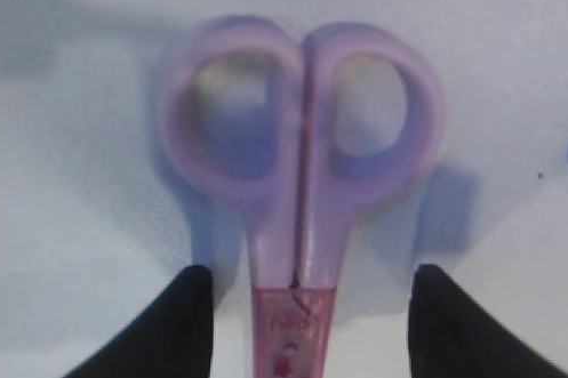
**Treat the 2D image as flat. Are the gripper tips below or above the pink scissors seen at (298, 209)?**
below

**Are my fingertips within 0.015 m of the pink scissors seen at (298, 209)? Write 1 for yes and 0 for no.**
0

